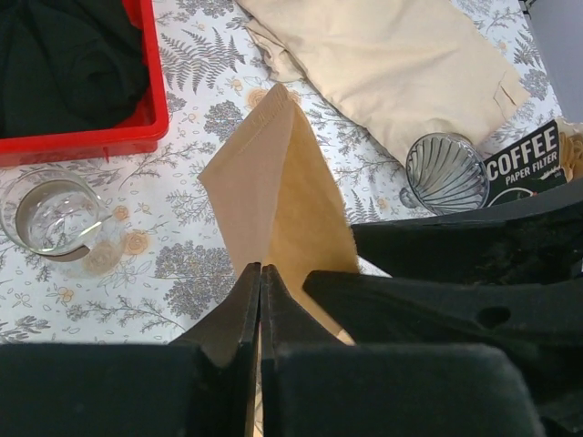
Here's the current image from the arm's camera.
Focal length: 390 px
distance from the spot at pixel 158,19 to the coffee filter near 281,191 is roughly five hundred millimetres
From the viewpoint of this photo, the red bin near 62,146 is three hundred seventy-seven millimetres away.
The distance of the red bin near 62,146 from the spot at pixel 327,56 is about three hundred fifty-three millimetres.
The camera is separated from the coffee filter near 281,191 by one hundred forty-four millimetres.
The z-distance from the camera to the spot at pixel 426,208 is five hundred fifty millimetres.
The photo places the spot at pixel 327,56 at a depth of five hundred thirty-seven millimetres.
